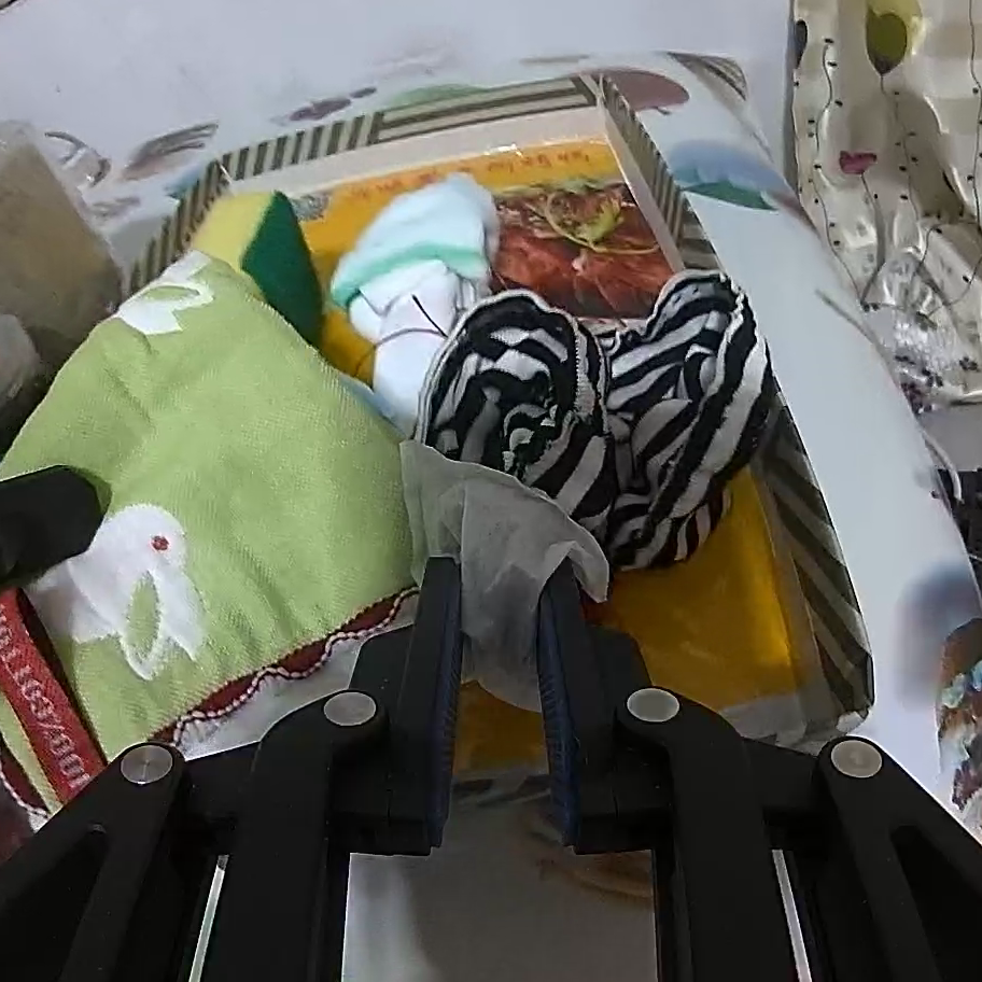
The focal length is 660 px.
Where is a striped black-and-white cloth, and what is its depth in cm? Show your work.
Location: (634, 425)
Opposite edges: (485, 301), (741, 469)
Size in pixels = √((741 - 485)² + (469 - 301)²) = 306 px
Real size ≈ 7.0 cm
Distance from the camera = focal length × real size / size in pixels = 660 × 7.0 / 306 = 15.1 cm
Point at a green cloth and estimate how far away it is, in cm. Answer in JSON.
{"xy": [252, 494], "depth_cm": 12.7}
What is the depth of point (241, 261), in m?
0.198
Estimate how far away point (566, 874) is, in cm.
11.7
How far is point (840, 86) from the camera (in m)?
0.478
